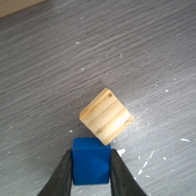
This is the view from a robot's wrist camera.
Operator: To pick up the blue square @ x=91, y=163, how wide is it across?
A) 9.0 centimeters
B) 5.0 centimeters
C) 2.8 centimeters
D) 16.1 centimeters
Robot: C)
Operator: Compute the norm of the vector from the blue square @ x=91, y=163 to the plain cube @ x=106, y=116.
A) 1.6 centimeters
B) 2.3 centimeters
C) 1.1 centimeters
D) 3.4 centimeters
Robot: D)
